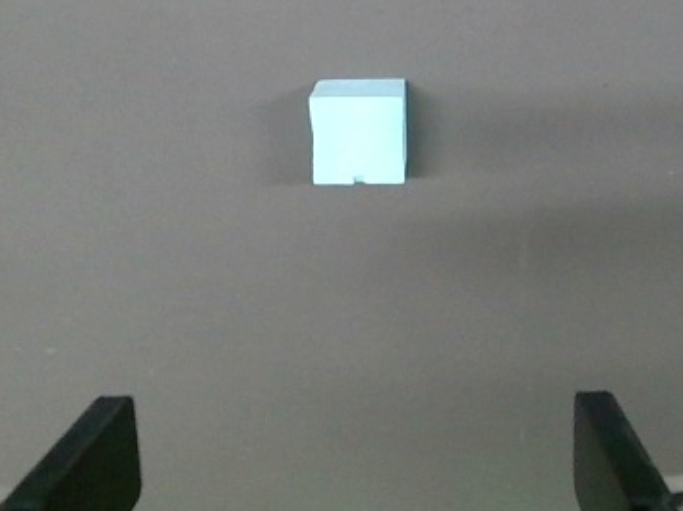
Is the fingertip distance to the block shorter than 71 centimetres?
Yes.
